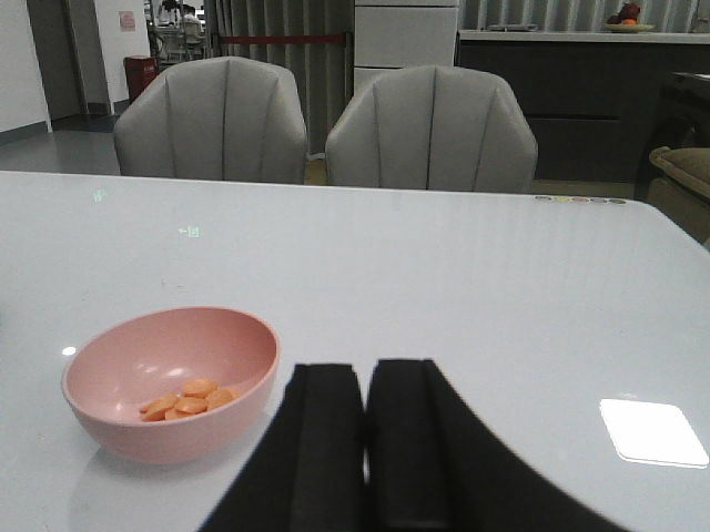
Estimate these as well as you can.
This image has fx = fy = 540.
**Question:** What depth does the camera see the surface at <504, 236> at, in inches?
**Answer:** 29.0 inches

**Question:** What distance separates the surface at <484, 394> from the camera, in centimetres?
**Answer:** 42.7 centimetres

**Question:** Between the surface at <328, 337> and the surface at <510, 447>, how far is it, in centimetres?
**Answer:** 18.7 centimetres

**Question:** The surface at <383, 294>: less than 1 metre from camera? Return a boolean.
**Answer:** true

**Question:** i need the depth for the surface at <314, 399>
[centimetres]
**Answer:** 10.5 centimetres

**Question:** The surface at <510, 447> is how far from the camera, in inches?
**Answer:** 14.8 inches

